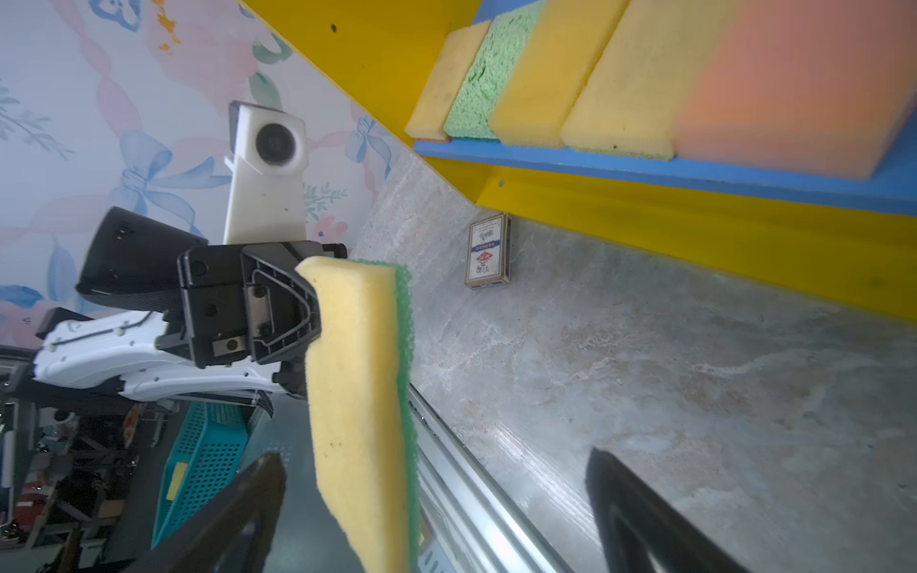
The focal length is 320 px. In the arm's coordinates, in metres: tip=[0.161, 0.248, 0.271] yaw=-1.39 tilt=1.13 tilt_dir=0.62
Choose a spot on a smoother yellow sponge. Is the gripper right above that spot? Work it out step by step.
Smoother yellow sponge: pixel (632, 100)
Where the gripper would land: (637, 468)
Offset right in the image ~ 0.081 m
Offset up in the image ~ 0.178 m
Image right, in the arm's axes = (cos(yaw), sin(yaw)) = (cos(-1.39), sin(-1.39)) = (0.180, -0.984)
Image up, in the arm's axes = (-sin(yaw), cos(yaw)) = (0.984, 0.180)
Move = offset right * image right + offset up * image up = 0.081 * (0.180, -0.984) + 0.178 * (0.984, 0.180) = (0.190, -0.048) m
Goal = tip + move = (0.161, 0.248) + (0.190, -0.048) = (0.351, 0.200) m
Length of the move = sqrt(0.190**2 + (-0.048)**2) = 0.196 m
Lined up (within 0.02 m)? 0.196 >= 0.02, so no
